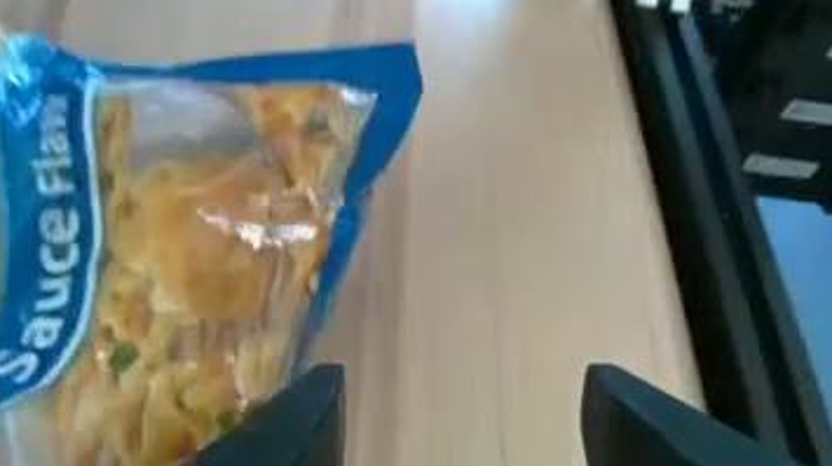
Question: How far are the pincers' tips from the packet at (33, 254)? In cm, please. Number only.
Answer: 7.6

